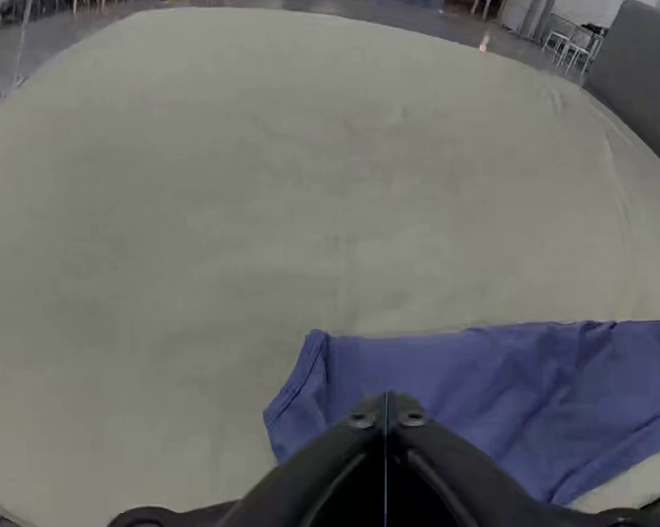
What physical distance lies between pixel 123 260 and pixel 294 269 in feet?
0.587

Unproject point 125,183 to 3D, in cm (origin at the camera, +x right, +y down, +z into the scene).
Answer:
(-26.2, -9.6, 38.5)

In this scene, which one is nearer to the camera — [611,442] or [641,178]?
[611,442]

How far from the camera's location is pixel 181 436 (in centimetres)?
22.7

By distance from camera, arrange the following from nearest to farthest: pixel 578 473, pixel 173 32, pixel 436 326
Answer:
pixel 578 473 < pixel 436 326 < pixel 173 32

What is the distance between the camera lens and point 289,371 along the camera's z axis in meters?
0.270

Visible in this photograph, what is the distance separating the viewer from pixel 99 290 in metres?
0.291

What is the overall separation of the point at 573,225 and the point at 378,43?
78.1 cm

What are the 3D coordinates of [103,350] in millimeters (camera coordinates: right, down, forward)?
(-199, 76, 257)

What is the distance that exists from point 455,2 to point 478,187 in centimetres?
775.0

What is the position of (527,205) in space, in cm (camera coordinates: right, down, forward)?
(29.5, -8.5, 45.3)

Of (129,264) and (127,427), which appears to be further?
(129,264)

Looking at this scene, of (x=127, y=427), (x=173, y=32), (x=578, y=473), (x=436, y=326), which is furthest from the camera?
(x=173, y=32)

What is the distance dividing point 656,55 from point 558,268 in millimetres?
1197

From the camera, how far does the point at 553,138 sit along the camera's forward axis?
640mm

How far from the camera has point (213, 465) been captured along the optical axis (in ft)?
0.712

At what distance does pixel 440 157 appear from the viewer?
49.9 centimetres

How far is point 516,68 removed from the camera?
39.82 inches

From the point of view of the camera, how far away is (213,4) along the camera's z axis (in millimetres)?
3191

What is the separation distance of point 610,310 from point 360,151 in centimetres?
41.0

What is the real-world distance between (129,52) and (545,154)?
102.1 cm

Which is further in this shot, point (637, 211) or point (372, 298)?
point (637, 211)

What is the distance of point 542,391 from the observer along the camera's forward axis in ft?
0.601
